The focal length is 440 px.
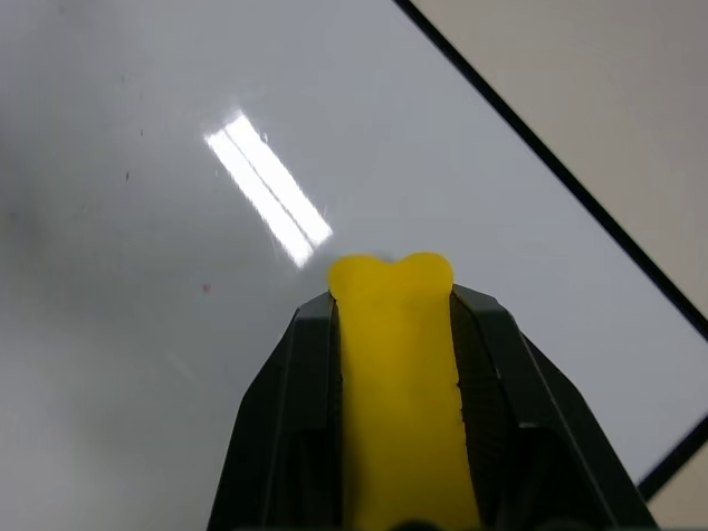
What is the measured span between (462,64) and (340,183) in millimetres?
56

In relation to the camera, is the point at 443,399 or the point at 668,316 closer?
the point at 443,399

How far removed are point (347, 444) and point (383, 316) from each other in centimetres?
2.6

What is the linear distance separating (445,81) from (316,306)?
9.1cm

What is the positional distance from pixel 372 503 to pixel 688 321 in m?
0.105

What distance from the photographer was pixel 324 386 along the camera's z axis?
2.58 inches

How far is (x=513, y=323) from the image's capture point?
0.078m

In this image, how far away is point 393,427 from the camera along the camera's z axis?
0.080m

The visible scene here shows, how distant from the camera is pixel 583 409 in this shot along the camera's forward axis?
0.066m

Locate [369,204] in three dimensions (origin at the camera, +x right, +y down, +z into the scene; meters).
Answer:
(0.005, -0.019, 0.134)

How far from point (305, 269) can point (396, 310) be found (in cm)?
4.4

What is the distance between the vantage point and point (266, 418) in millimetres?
64

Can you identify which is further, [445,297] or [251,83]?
[251,83]

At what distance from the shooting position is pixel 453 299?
0.092 meters

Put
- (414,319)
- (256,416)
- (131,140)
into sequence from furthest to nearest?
1. (131,140)
2. (414,319)
3. (256,416)

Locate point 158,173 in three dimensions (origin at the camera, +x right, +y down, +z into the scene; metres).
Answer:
(-0.059, -0.028, 0.132)

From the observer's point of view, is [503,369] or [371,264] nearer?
[503,369]

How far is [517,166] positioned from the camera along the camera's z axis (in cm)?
13.4

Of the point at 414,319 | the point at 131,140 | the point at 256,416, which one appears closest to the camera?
the point at 256,416

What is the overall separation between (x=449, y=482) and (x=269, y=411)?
0.035 m

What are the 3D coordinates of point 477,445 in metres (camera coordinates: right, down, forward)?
(0.021, 0.030, 0.073)

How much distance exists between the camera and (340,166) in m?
0.136

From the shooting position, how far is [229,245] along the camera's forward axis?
0.129m
